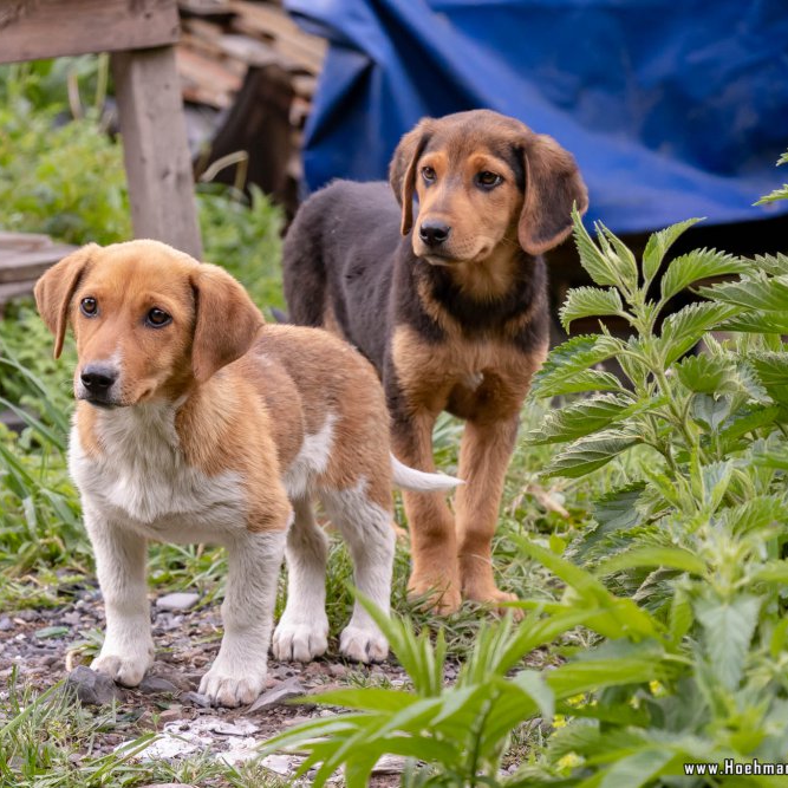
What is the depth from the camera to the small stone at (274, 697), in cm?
406.2
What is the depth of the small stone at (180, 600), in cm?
497.3
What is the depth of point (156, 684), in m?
4.160
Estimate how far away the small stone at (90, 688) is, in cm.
400.8
